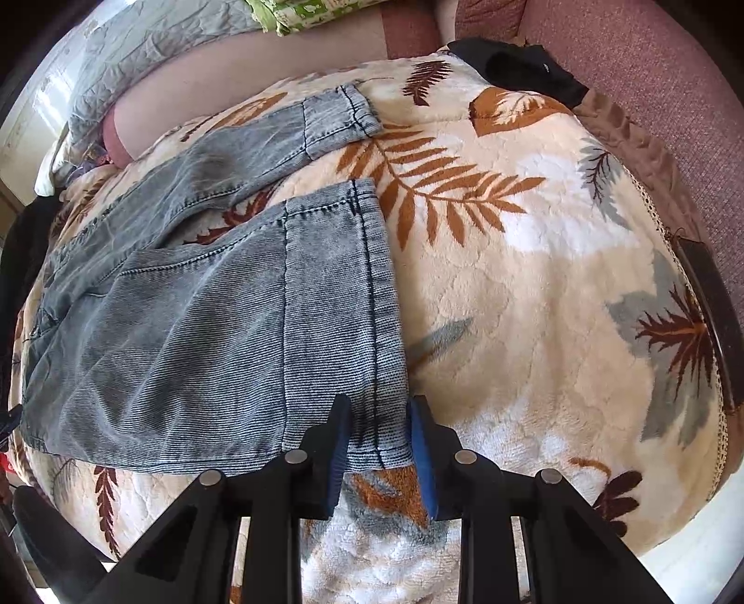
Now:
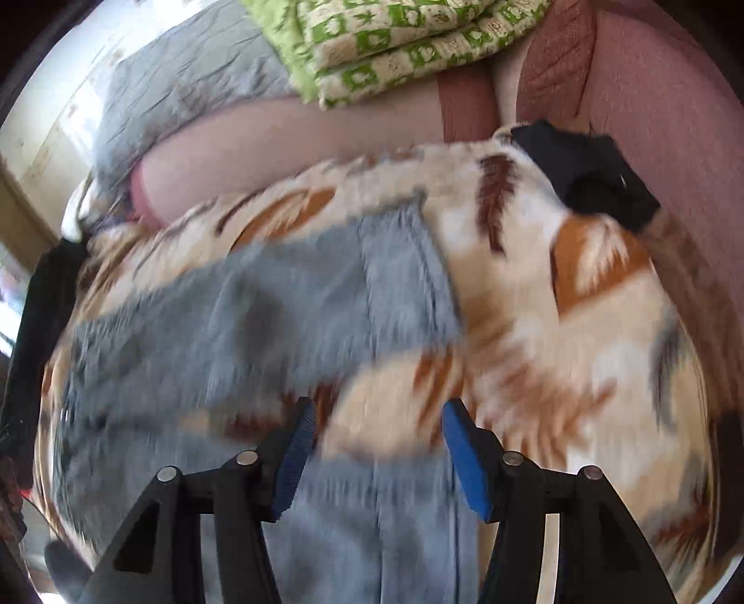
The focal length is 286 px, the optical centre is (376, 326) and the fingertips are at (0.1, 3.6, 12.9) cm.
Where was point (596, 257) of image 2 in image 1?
[514, 105]
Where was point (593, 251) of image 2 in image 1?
[511, 102]
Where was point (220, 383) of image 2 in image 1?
[174, 211]
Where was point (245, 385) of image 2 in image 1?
[194, 208]
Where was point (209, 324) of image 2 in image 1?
[169, 185]
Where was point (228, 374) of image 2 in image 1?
[180, 203]
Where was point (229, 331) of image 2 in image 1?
[186, 176]
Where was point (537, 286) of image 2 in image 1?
[456, 120]
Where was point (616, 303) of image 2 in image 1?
[535, 129]
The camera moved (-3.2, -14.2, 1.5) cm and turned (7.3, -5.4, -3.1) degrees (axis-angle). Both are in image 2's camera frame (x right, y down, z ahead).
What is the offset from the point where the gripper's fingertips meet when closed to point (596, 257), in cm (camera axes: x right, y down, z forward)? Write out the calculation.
Match in image 1: (514, 105)
Lens distortion: too large to triangulate
Depth by eye ≈ 21.7 cm
Right of the camera ≈ 22.0 cm
Down from the camera ≈ -6.9 cm
From the fingertips = (right, down, depth) - fingertips = (22.0, -6.9, 21.7) - (0.1, 3.6, 12.9) = (21.9, -10.5, 8.8) cm
Would the fingertips close on that exact spot? no
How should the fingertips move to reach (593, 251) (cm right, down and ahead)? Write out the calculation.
Match in image 1: (511, 102)
Lens distortion: too large to triangulate
Depth by eye ≈ 22.0 cm
Right of the camera ≈ 21.9 cm
Down from the camera ≈ -7.7 cm
From the fingertips = (right, down, depth) - fingertips = (21.9, -7.7, 22.0) - (0.1, 3.6, 12.9) = (21.8, -11.3, 9.1) cm
Would the fingertips close on that exact spot? no
